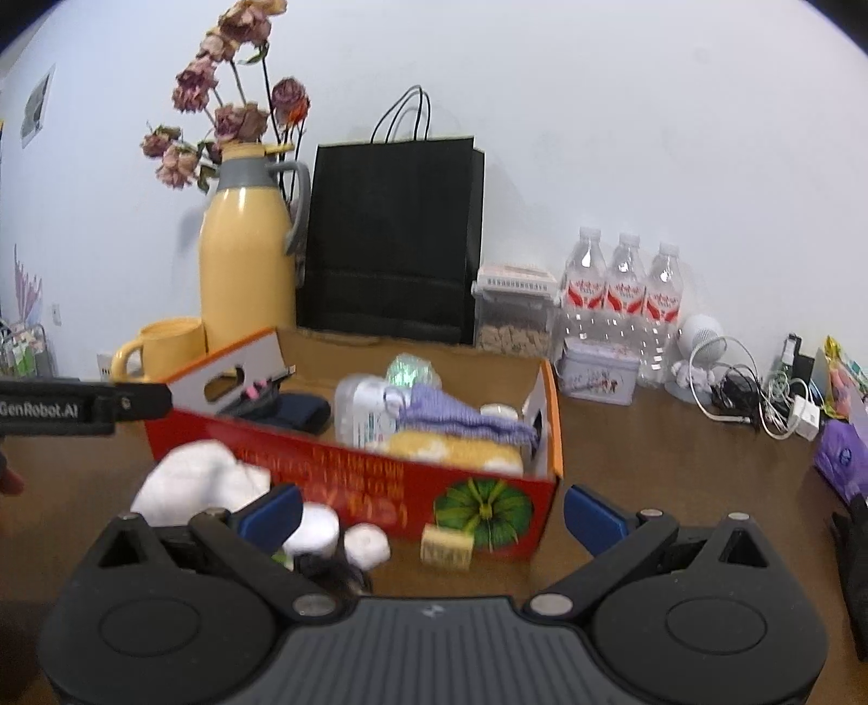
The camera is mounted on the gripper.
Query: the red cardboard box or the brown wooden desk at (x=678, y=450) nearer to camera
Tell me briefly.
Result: The red cardboard box.
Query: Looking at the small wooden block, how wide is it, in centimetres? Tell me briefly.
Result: Looks like 3.2cm.
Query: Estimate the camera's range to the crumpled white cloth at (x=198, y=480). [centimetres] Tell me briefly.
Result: 23.8cm, roughly.
